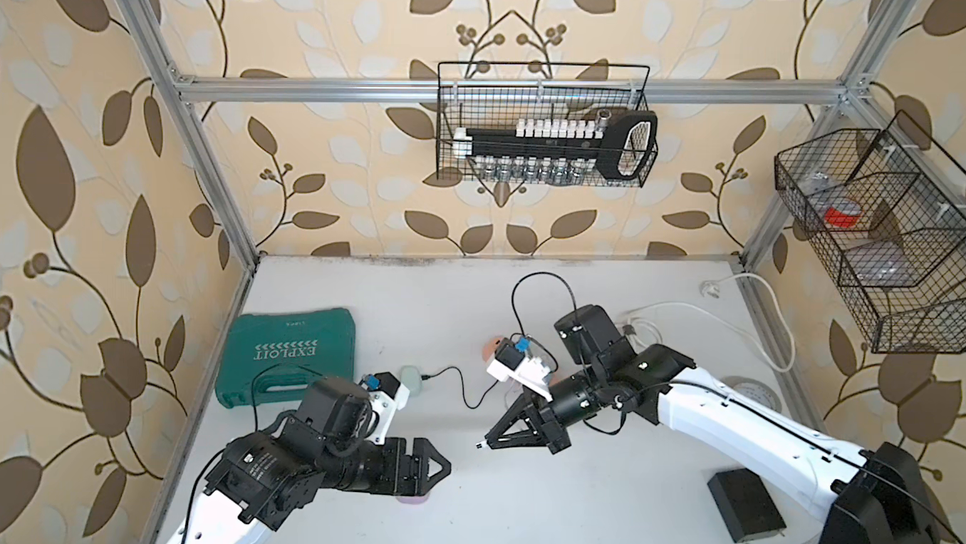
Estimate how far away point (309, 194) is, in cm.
113.4
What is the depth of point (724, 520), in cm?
84.7
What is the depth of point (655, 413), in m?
0.577
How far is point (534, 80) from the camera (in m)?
0.932
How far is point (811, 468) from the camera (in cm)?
45.7
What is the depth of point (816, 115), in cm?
98.5
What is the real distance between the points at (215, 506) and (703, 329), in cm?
96.1
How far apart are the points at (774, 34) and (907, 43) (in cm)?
19.9
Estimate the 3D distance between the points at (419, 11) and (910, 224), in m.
0.816
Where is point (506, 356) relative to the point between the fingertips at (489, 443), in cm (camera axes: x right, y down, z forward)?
2.0, -12.1, -4.5
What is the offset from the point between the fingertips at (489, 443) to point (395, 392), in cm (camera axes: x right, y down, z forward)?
-12.3, -7.3, -3.1
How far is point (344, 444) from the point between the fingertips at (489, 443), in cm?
22.0
